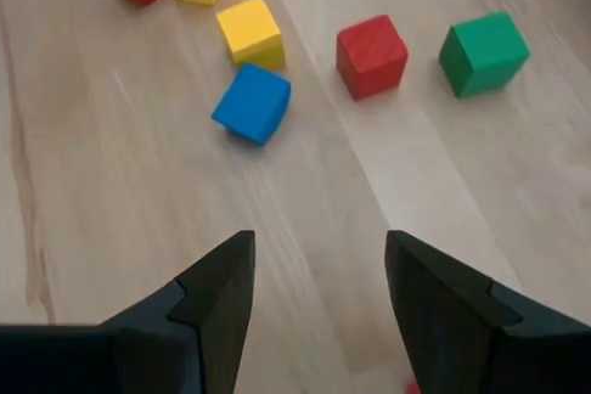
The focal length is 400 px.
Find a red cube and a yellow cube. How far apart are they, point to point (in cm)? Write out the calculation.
Red cube: pixel (371, 55), depth ~ 20.5 cm
Yellow cube: pixel (251, 31), depth ~ 22.0 cm
Gap across the image ~ 6.7 cm
Depth gap = 22.0 - 20.5 = 1.5 cm
Straight-line distance = sqrt(gap across the image**2 + depth gap**2) = sqrt(6.7**2 + 1.5**2) = 6.9 cm
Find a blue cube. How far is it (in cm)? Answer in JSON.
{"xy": [252, 101], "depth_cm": 21.6}
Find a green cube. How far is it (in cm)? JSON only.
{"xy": [485, 55], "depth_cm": 19.9}
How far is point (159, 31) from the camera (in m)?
0.26
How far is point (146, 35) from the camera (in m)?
0.27
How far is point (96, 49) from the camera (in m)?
0.27
